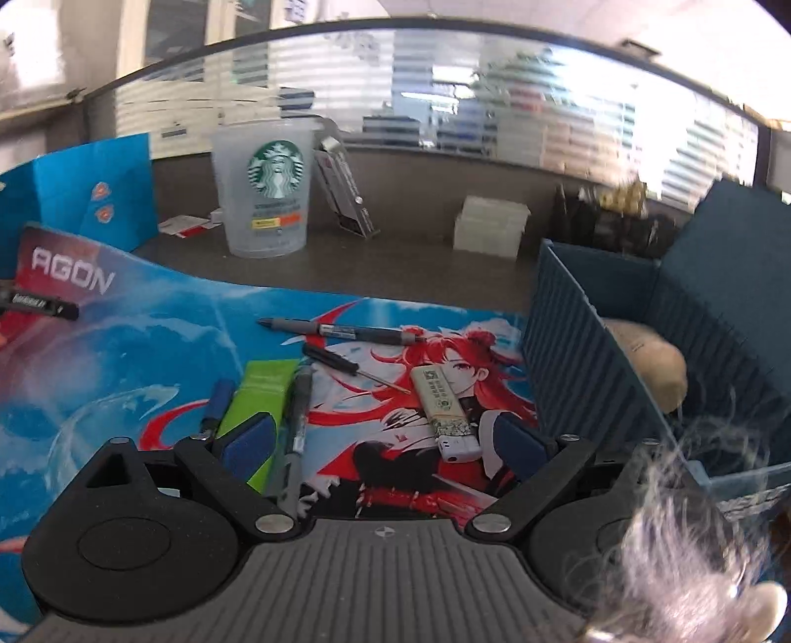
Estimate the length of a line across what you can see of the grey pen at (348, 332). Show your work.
Physical size: about 13.9 cm
Endpoints: (258, 323), (422, 340)
Size in pixels = sqrt((422 - 258)^2 + (340 - 323)^2) = 165 px
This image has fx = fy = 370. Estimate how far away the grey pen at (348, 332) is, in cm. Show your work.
Depth = focal length * physical size / size in pixels = 370 * 13.9 / 165 = 31.2 cm
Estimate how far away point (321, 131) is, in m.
0.417
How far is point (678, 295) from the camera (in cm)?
20.2
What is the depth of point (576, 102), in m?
0.407
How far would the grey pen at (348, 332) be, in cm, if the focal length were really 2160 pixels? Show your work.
Depth = focal length * physical size / size in pixels = 2160 * 13.9 / 165 = 182.0 cm
